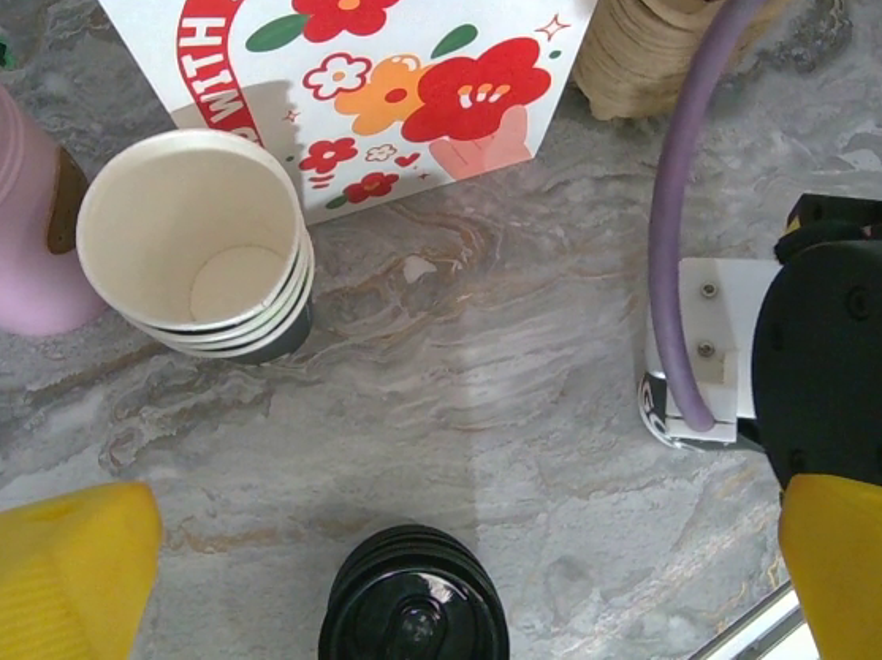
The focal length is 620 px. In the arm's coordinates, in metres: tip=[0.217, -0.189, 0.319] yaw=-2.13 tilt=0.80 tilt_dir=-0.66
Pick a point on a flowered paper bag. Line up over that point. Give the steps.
Flowered paper bag: pixel (383, 41)
Spot straight below the gripper: (413, 507)
Gap right in the picture ≈ -0.023 m
Gap up in the picture ≈ 0.201 m
Picture right, in the arm's axes = (cos(yaw), sin(yaw)) = (cos(-2.13), sin(-2.13)) = (-0.531, -0.848)
Picture up, in the arm's axes = (-sin(yaw), cos(yaw)) = (0.848, -0.531)
Move = gap right × picture right + gap up × picture up = -0.023 × (-0.531, -0.848) + 0.201 × (0.848, -0.531) = (0.183, -0.087) m
New position = tip + move = (0.217, -0.189) + (0.183, -0.087) = (0.400, -0.276) m
Distance to move = √(0.183² + (-0.087)²) = 0.203 m
Lined up before moving (within 0.02 m)? 0.203 ≥ 0.02, so no
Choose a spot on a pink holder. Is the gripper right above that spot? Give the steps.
Pink holder: pixel (11, 265)
Spot straight below the gripper: (413, 507)
Gap right in the picture ≈ -0.202 m
Gap up in the picture ≈ 0.110 m
Picture right, in the arm's axes = (cos(yaw), sin(yaw)) = (cos(-2.13), sin(-2.13)) = (-0.531, -0.848)
Picture up, in the arm's axes = (-sin(yaw), cos(yaw)) = (0.848, -0.531)
Move = gap right × picture right + gap up × picture up = -0.202 × (-0.531, -0.848) + 0.110 × (0.848, -0.531) = (0.201, 0.113) m
New position = tip + move = (0.217, -0.189) + (0.201, 0.113) = (0.418, -0.076) m
Distance to move = √(0.201² + 0.113²) = 0.231 m
Lined up (within 0.02 m)? 0.231 ≥ 0.02, so no
